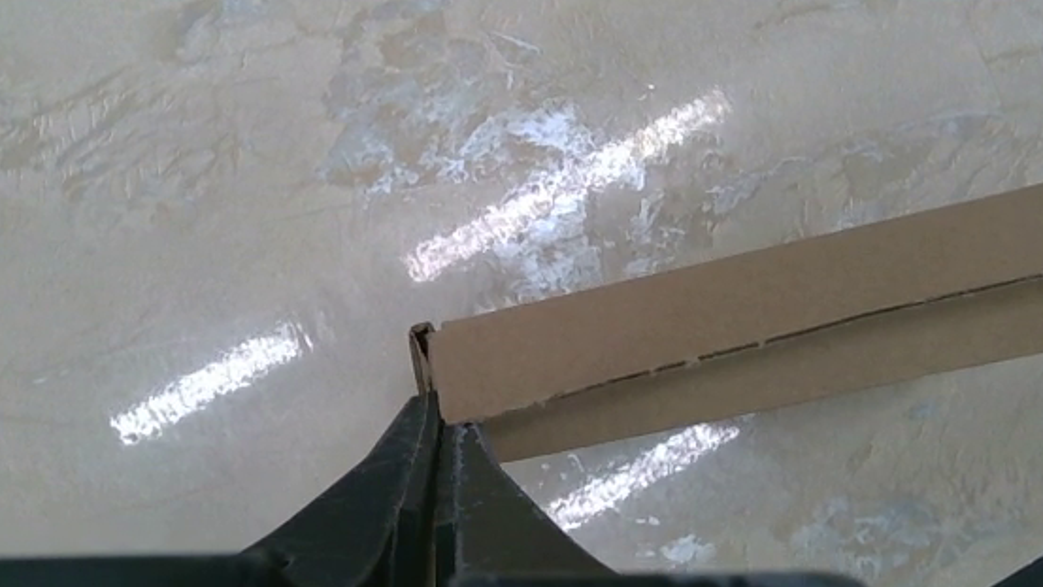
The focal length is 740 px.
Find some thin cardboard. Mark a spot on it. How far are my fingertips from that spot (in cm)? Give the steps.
Where the fingertips would meet: pixel (442, 416), depth: about 14.8 cm
Thin cardboard: pixel (955, 287), depth: about 14.8 cm
Ahead = object depth - fingertip depth = 14.8 - 14.8 = 0.0 cm
Right of the fingertips: about 10.4 cm
Down from the fingertips: about -2.6 cm
Total distance = sqrt(ahead^2 + right^2 + down^2) = sqrt(0.0^2 + 10.4^2 + (-2.6)^2) = 10.7 cm
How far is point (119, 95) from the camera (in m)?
0.288
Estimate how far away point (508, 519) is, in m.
0.086
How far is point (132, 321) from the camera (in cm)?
28.2
